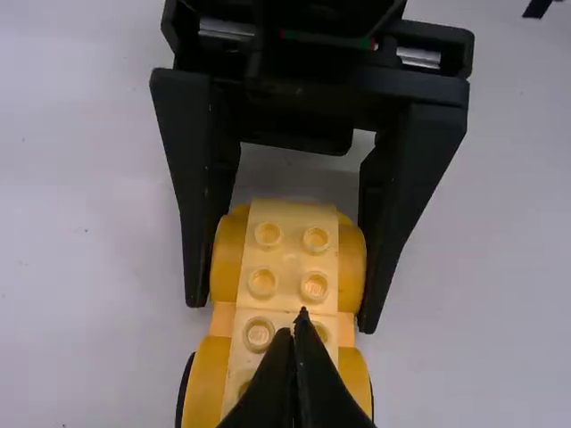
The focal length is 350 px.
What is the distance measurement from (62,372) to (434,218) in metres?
0.17

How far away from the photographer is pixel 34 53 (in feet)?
0.68

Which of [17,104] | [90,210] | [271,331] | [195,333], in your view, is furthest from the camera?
[17,104]

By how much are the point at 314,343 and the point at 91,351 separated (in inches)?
3.95

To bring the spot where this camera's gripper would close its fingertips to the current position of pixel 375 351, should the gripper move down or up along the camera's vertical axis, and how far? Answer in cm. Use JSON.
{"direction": "down", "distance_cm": 2.0}

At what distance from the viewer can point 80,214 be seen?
0.16 m

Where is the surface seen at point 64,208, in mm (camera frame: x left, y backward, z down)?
(106, -160, -4)

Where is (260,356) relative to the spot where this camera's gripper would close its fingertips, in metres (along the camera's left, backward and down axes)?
(0.011, -0.011, 0.008)

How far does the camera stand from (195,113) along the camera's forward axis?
0.345ft

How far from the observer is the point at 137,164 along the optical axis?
0.572 feet

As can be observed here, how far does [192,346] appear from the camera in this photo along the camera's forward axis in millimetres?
136

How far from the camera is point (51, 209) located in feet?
0.52

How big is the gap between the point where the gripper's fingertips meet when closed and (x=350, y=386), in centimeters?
2.6

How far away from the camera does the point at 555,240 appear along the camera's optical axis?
173 millimetres

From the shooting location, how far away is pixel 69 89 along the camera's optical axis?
19.5 cm

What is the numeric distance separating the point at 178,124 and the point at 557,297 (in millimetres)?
177

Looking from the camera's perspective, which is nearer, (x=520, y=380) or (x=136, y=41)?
(x=520, y=380)

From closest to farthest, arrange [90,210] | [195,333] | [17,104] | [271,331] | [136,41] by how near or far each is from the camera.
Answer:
[271,331], [195,333], [90,210], [17,104], [136,41]

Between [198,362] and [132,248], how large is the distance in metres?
0.07

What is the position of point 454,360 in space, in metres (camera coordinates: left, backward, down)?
(-0.066, -0.141, 0.059)

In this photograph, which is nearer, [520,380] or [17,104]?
[520,380]

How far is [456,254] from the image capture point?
0.17 metres

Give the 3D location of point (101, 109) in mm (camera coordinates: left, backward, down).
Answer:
(105, -190, -59)

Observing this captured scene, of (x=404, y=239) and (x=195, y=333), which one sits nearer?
(x=404, y=239)

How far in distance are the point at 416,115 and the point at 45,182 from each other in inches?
6.61

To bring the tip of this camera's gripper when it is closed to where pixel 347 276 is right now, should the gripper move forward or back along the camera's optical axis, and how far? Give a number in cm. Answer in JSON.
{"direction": "forward", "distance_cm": 2.6}

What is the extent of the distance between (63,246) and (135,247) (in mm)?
31
